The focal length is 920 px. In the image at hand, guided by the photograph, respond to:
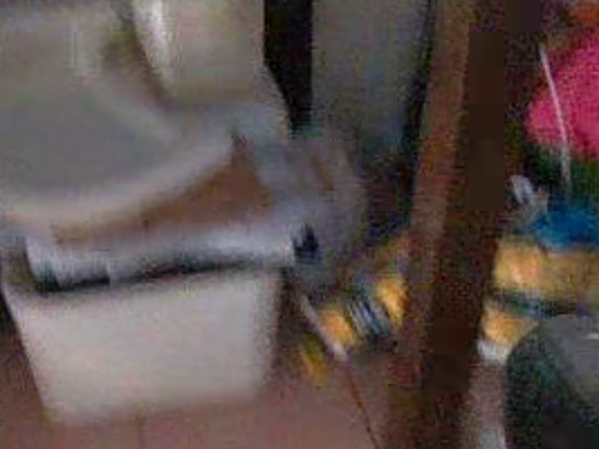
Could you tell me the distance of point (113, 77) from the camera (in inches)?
45.04

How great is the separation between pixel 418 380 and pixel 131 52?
586 mm

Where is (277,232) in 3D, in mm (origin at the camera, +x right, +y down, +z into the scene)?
(-27, 9, 984)

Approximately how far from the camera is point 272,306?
3.415ft

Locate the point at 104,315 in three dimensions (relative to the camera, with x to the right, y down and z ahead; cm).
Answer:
(-21.3, 9.8, 96.8)

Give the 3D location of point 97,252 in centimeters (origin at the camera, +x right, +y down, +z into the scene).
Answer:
(-21.2, 2.9, 93.6)

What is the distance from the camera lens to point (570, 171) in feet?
3.620

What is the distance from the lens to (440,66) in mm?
725

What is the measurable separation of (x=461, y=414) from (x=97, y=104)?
1.824 feet

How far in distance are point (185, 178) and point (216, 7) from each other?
0.216 metres

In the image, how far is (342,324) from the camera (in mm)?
1105

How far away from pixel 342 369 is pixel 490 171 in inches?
18.36

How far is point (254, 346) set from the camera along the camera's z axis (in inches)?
41.83

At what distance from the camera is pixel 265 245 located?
98.4 cm

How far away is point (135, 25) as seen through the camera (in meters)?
1.198

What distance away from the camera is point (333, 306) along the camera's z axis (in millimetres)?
1107

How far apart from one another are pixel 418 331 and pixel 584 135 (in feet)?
1.224
